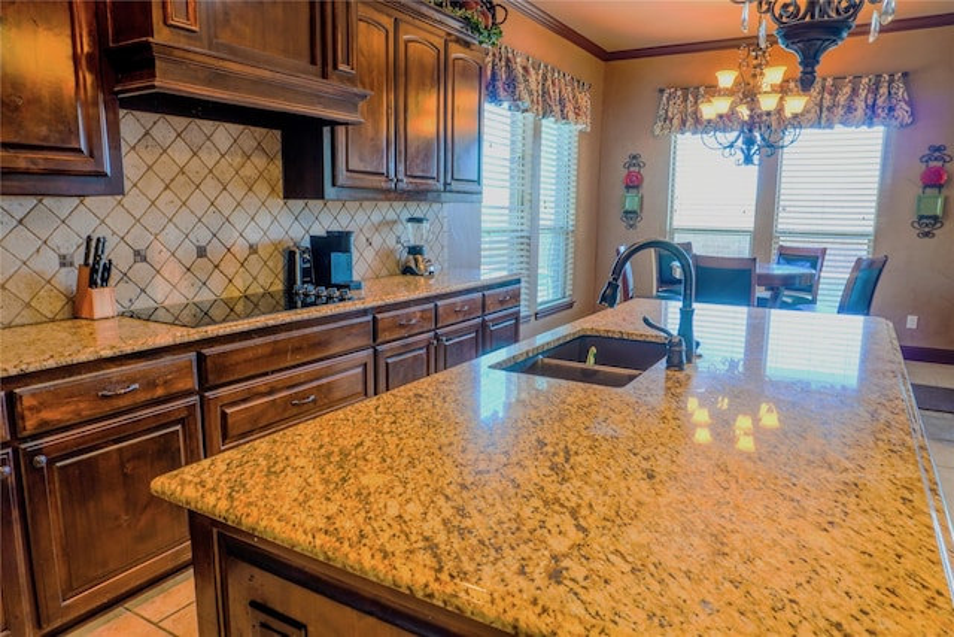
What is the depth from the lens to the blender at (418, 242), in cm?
413.3
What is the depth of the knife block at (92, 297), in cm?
242.0
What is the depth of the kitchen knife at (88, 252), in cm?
240.8
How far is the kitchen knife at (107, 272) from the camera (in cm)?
242.4
